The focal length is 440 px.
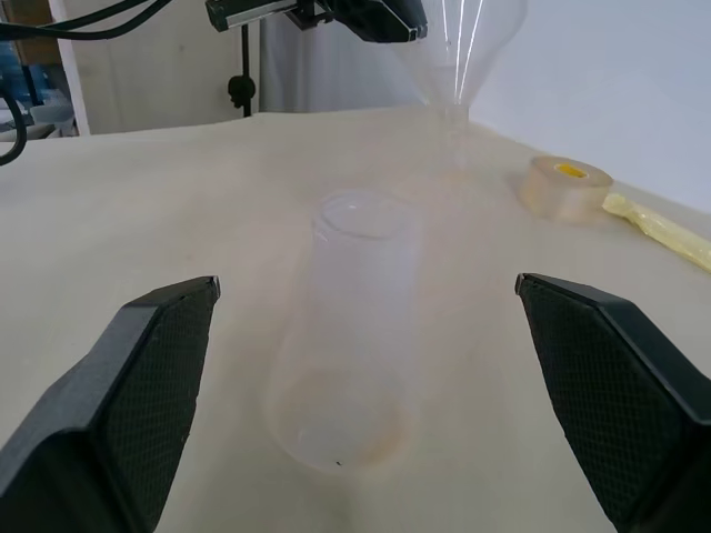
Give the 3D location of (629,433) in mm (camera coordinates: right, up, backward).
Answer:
(41, -25, -64)

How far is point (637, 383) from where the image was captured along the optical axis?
6.3 cm

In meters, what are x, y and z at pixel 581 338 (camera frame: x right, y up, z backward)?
(0.040, -0.013, -0.076)

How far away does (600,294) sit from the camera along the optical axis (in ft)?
0.256

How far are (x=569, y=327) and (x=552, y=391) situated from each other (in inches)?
0.60

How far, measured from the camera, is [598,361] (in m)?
0.071

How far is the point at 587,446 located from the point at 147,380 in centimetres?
7.3

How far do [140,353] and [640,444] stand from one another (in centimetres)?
7.4

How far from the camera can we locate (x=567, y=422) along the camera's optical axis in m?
0.081

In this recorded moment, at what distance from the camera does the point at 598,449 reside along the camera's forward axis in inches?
2.81

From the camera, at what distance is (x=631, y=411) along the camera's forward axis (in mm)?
64

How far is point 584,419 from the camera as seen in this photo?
7.5 centimetres

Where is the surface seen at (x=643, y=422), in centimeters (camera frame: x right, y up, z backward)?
(4.2, -2.2, -6.2)

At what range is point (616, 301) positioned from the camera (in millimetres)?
74

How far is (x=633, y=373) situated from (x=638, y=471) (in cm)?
1.4

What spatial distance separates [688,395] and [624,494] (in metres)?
0.019

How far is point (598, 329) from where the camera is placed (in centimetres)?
7.1
